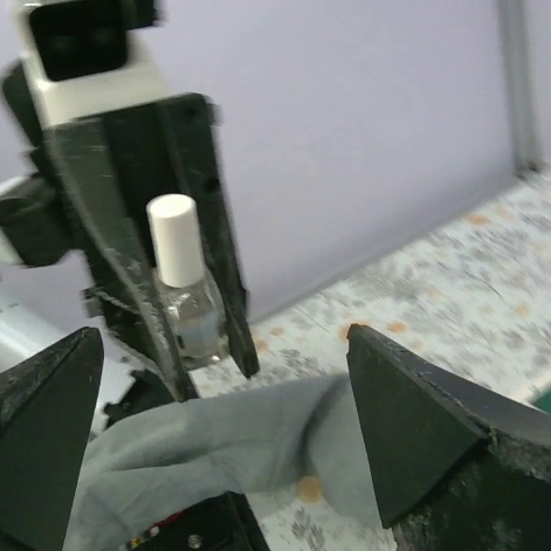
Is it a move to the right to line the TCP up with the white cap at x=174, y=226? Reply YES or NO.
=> NO
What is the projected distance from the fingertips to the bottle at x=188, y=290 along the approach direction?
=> Roughly 3.2 centimeters
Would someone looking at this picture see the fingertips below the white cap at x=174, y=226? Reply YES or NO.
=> YES
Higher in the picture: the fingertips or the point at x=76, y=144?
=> The point at x=76, y=144
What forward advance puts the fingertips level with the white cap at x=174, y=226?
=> Roughly 3.9 centimeters
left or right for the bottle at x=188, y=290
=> Left
